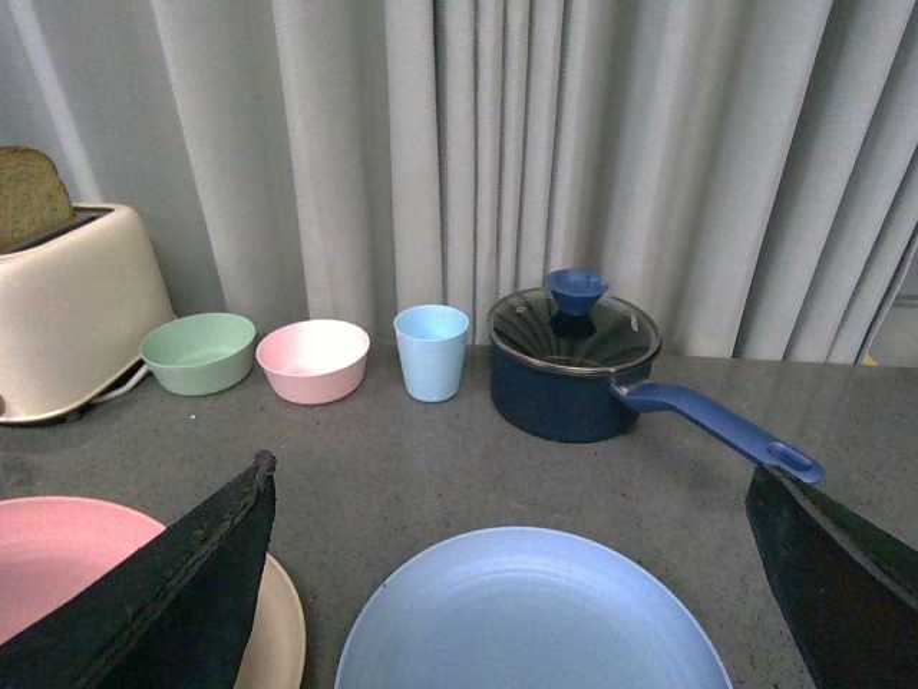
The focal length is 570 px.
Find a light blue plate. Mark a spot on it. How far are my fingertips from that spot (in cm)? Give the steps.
Where the fingertips would meet: at (504, 479), depth ~ 10.0 cm
Light blue plate: at (531, 617), depth ~ 37.7 cm
Ahead = object depth - fingertip depth = 37.7 - 10.0 = 27.7 cm
Right of the fingertips ~ 4.0 cm
Down from the fingertips ~ 15.4 cm
Distance = sqrt(ahead**2 + right**2 + down**2) = sqrt(27.7**2 + 4.0**2 + 15.4**2) = 31.9 cm
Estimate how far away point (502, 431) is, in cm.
56.1
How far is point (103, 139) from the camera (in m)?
0.620
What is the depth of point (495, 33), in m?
0.512
